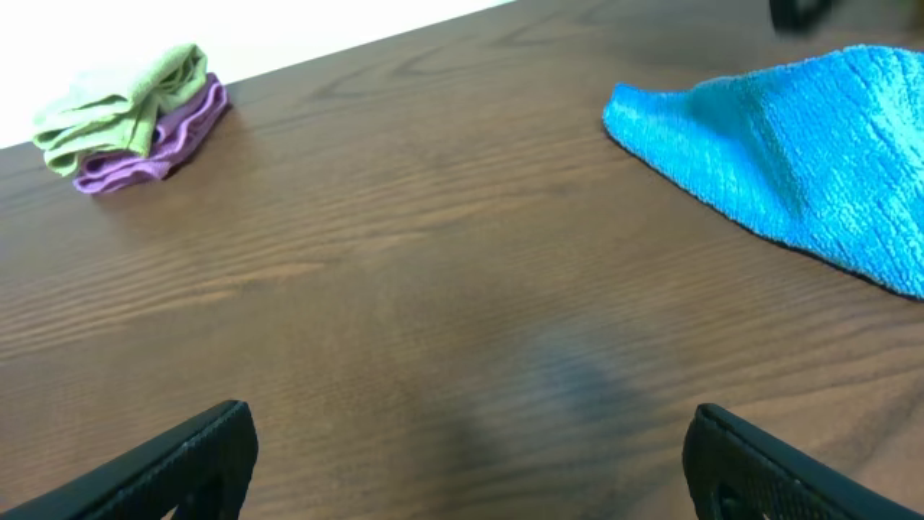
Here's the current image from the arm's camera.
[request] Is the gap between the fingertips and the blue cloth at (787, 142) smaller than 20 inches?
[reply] yep
